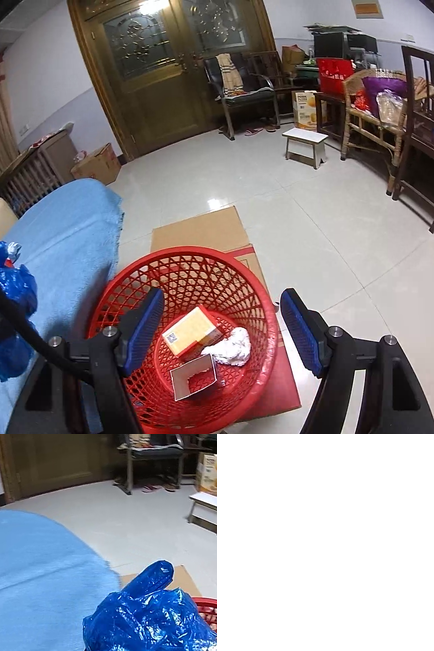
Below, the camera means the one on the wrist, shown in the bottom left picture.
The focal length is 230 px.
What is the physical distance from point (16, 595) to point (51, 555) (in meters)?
0.088

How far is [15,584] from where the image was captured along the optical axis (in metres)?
0.295

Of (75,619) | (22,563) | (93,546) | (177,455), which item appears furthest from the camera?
(177,455)

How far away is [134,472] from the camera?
256.1 cm

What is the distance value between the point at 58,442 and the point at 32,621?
2439mm

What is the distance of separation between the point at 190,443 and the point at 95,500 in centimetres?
139.4

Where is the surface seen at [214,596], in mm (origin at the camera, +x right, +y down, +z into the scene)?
(526, 255, 1017)

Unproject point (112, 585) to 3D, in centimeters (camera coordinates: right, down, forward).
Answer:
(0.5, 5.5, 28.5)

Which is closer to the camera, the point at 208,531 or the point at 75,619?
the point at 75,619

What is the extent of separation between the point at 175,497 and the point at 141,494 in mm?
331

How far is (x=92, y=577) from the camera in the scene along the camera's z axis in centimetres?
29.1

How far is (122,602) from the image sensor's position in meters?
0.098

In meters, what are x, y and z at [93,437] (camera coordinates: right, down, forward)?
(-0.207, -1.193, 2.375)

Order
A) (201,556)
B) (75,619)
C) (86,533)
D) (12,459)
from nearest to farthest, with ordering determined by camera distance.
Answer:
(75,619), (201,556), (86,533), (12,459)

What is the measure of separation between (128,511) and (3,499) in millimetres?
1470

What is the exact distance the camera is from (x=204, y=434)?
7.551 feet

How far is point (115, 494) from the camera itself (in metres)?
2.215

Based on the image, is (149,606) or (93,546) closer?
(149,606)

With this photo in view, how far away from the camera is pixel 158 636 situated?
0.277ft

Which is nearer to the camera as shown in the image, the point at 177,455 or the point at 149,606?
the point at 149,606

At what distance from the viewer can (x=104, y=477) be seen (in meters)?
2.654

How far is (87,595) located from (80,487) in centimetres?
240.4

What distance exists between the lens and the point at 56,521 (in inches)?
73.66
